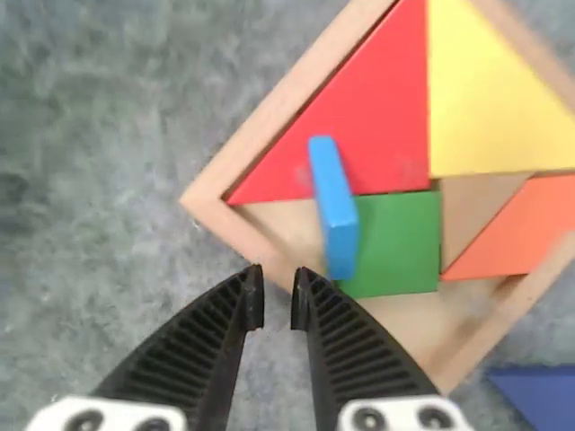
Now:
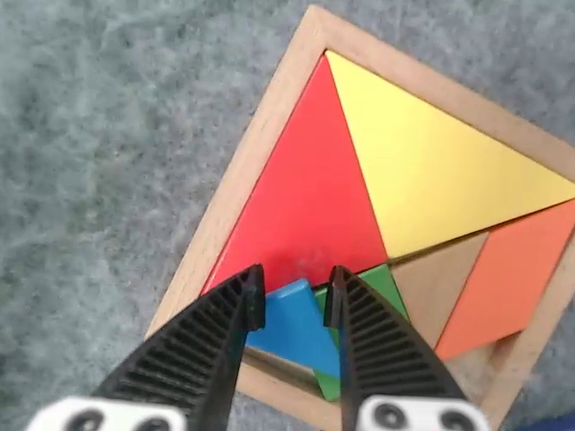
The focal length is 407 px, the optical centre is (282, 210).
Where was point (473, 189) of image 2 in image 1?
[523, 133]
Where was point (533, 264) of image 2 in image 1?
[554, 216]
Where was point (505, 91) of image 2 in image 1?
[567, 55]
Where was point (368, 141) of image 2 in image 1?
[445, 61]
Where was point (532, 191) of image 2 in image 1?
out of view
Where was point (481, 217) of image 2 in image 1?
[523, 161]
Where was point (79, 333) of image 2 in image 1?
[113, 182]
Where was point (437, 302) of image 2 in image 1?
[464, 229]
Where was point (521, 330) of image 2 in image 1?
[527, 274]
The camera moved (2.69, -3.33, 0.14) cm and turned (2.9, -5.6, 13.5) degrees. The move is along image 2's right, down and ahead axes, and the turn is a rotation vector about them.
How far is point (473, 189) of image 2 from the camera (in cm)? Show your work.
In image 1: (523, 133)
Lens distortion: small
Corrected for the turn = (523, 133) rotated by (-2.9, 5.6, -13.5) degrees = (552, 88)
Shift in y = 88 − 189 = -101 px
Pixels from centre = 88 − 210 = -122 px
Depth = (focal length × move down − pixels from centre × move ahead) / shift = (407 × (-3.33) − (-122) × 0.14) / (-101) = (-1355.31 − (-17.08)) / (-101) = -1338.23 / (-101) = 13.2 cm
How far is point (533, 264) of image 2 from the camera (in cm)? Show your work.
In image 1: (554, 216)
Lens distortion: small
Corrected for the turn = (554, 216) rotated by (-2.9, 5.6, -13.5) degrees = (611, 164)
Shift in y = 164 − 264 = -100 px
Pixels from centre = 164 − 210 = -46 px
Depth = (focal length × move down − pixels from centre × move ahead) / shift = (407 × (-3.33) − (-46) × 0.14) / (-100) = (-1355.31 − (-6.44)) / (-100) = -1348.87 / (-100) = 13.5 cm
